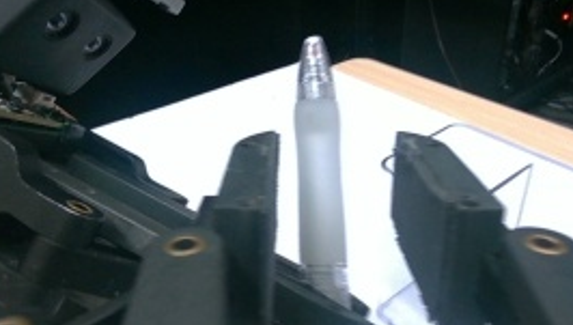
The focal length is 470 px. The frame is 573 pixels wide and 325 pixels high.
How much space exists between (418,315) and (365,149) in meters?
0.182

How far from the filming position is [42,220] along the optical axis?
7.1 cm

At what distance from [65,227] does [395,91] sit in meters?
0.513

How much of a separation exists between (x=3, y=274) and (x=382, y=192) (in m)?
0.315

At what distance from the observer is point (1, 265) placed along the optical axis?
71mm

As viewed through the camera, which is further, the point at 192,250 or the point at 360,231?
the point at 360,231

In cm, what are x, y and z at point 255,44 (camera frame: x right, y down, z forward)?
(-8.0, -30.9, 121.0)

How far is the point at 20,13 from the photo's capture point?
9.0cm

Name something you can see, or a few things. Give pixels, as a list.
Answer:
- clear box [528,199]

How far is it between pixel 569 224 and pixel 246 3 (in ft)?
3.204

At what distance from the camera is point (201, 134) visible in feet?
1.496

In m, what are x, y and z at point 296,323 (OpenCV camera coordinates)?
(0.002, 0.028, 0.083)

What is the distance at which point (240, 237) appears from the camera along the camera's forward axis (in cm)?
8.5

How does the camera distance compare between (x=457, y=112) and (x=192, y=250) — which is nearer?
(x=192, y=250)

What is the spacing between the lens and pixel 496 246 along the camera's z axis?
0.083 meters

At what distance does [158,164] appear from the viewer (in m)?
0.414

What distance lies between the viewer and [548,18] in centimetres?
165.5

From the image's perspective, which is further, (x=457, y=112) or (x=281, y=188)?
(x=457, y=112)
